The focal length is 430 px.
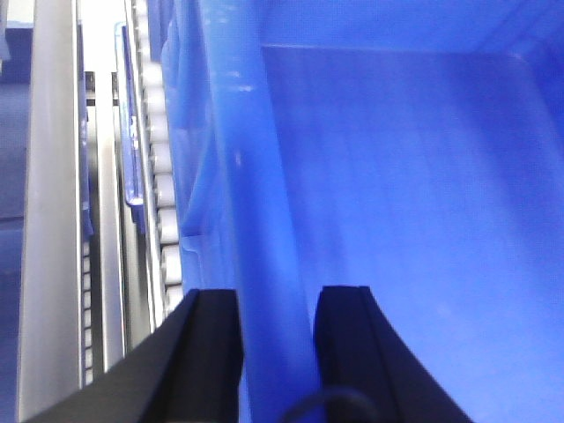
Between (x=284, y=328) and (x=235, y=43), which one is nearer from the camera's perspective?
(x=284, y=328)

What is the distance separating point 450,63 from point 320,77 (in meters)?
0.121

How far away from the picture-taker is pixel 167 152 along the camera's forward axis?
417 millimetres

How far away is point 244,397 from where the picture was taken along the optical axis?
9.8 centimetres

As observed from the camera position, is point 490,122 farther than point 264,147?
Yes

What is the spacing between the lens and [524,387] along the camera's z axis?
0.987 ft

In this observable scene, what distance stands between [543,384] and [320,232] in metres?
0.189

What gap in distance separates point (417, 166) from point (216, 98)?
232mm

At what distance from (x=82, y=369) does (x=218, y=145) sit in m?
0.241

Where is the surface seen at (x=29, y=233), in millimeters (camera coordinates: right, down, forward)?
(-176, 29, 316)

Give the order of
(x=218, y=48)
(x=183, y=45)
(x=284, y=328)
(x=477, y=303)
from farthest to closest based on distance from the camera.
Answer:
1. (x=477, y=303)
2. (x=183, y=45)
3. (x=218, y=48)
4. (x=284, y=328)

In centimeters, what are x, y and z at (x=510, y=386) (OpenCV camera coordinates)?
(16.2, 13.2, 29.7)

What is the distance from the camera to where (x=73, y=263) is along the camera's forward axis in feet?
1.029

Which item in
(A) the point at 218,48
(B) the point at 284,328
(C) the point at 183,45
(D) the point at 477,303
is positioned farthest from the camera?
(D) the point at 477,303

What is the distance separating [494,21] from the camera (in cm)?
35.2

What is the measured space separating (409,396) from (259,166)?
0.064 meters

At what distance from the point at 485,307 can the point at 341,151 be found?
14.5 centimetres

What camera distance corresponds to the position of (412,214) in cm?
29.5

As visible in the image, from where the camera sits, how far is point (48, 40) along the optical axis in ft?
1.300

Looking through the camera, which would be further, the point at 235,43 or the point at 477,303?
the point at 477,303

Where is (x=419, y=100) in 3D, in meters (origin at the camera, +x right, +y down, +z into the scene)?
(0.111, -0.070, 0.329)

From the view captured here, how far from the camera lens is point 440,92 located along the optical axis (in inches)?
13.28

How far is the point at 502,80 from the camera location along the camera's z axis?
37.1 cm
